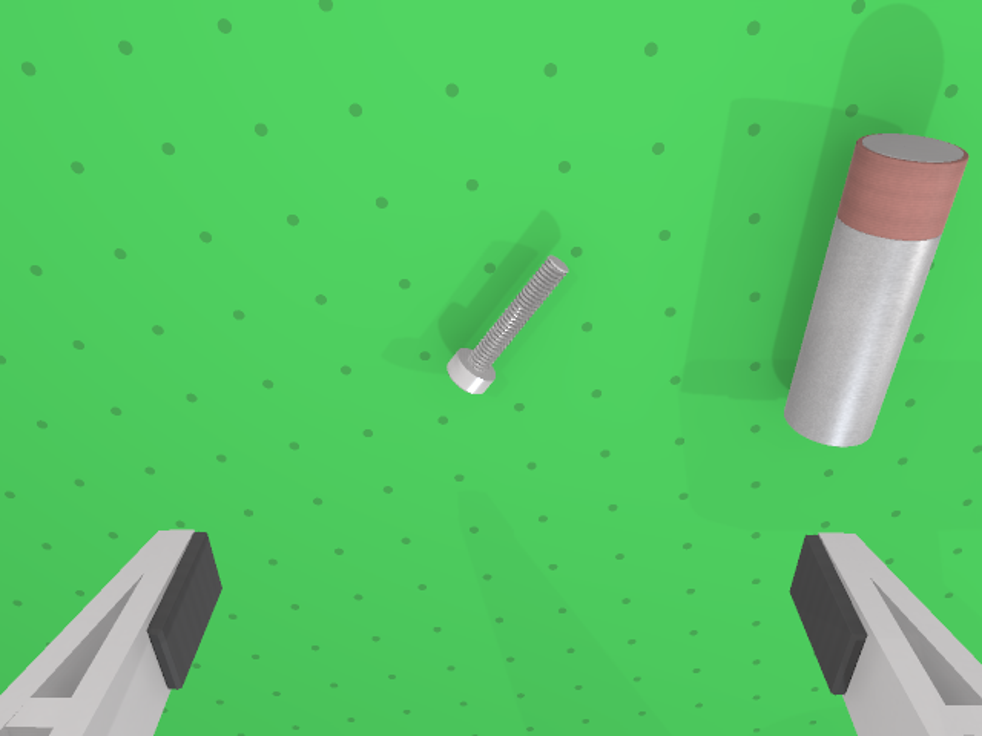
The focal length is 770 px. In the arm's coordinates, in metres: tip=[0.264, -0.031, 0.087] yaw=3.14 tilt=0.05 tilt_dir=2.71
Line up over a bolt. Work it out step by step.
Bolt: pixel (479, 359)
Going straight down, the gripper lands at: (488, 286)
Offset right in the image ≈ -0.002 m
Offset up in the image ≈ -0.015 m
Image right, in the arm's axes = (cos(yaw), sin(yaw)) = (cos(3.14), sin(3.14)) = (-1.000, 0.002)
Image up, in the arm's axes = (-sin(yaw), cos(yaw)) = (-0.002, -1.000)
Move = offset right × image right + offset up × image up = -0.002 × (-1.000, 0.002) + (-0.015) × (-0.002, -1.000) = (0.002, 0.015) m
New position = tip + move = (0.264, -0.031) + (0.002, 0.015) = (0.266, -0.016) m
Distance to move = √(0.002² + 0.015²) = 0.015 m
Lined up before the move (within 0.02 m)? 0.015 < 0.02, so yes
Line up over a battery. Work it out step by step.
Battery: pixel (872, 282)
Going straight down, the gripper lands at: (488, 286)
Offset right in the image ≈ 0.082 m
Offset up in the image ≈ 0.008 m
Image right, in the arm's axes = (cos(yaw), sin(yaw)) = (cos(3.14), sin(3.14)) = (-1.000, 0.002)
Image up, in the arm's axes = (-sin(yaw), cos(yaw)) = (-0.002, -1.000)
Move = offset right × image right + offset up × image up = 0.082 × (-1.000, 0.002) + 0.008 × (-0.002, -1.000) = (-0.082, -0.008) m
New position = tip + move = (0.264, -0.031) + (-0.082, -0.008) = (0.182, -0.039) m
Distance to move = √((-0.082)² + (-0.008)²) = 0.082 m
Lined up before the move (within 0.02 m)? 0.082 ≥ 0.02, so no
